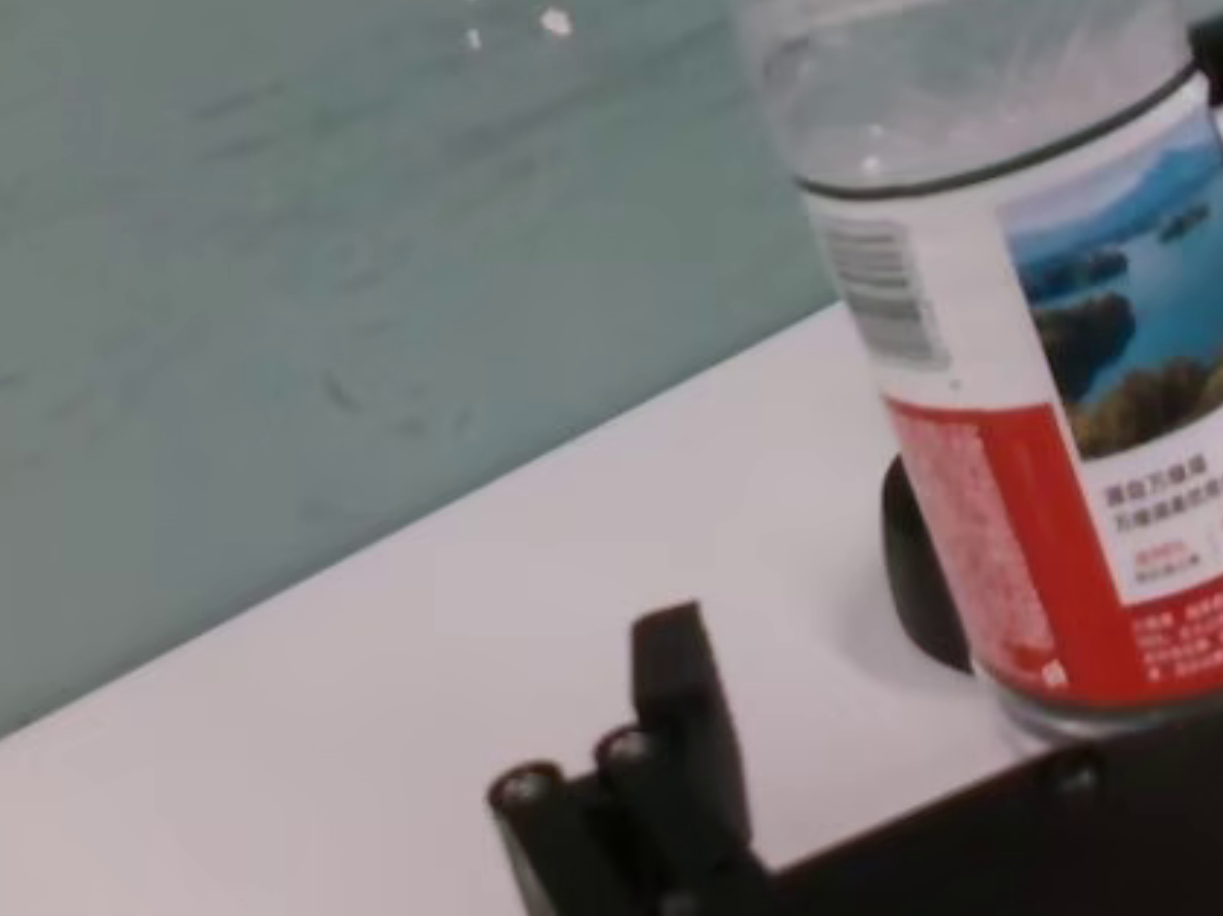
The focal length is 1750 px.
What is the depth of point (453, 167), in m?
0.529
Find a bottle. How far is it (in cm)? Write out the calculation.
Location: (982, 91)
Edges: (788, 166), (1185, 38)
Span in pixels = √((1185 − 788)² + (166 − 38)²) = 417 px
Real span ≈ 5.9 cm
Depth = focal length × real span / span in pixels = 1750 × 5.9 / 417 = 24.8 cm
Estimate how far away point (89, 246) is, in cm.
49.0
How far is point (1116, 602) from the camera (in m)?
0.262
